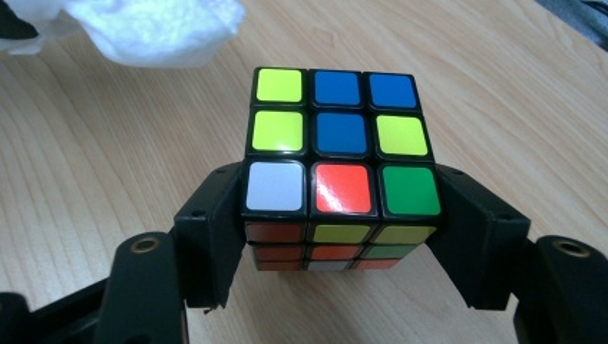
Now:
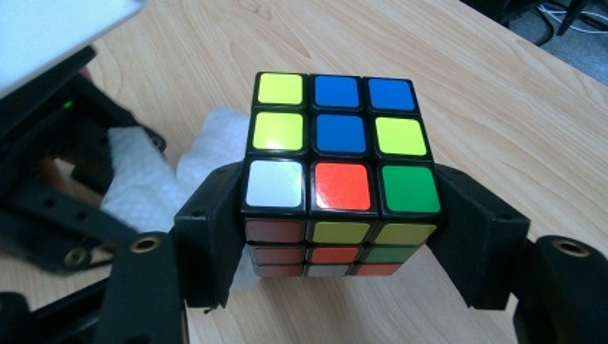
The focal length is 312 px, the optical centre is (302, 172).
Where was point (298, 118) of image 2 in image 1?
moved
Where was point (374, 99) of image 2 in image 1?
moved
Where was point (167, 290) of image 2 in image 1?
on the gripper
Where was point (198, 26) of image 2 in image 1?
out of view
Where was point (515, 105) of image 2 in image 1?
[485, 45]
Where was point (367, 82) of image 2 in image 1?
on the gripper
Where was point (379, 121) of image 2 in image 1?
moved
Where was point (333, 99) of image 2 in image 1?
moved
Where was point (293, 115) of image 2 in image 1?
moved
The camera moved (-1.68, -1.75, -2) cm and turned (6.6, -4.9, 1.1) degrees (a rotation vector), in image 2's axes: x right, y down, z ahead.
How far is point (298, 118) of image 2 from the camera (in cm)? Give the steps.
Same point in image 1: it moved, so can't triangulate
Depth ≈ 8.8 cm
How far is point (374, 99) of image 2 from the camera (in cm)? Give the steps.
Same point in image 1: it moved, so can't triangulate
Depth ≈ 9.3 cm
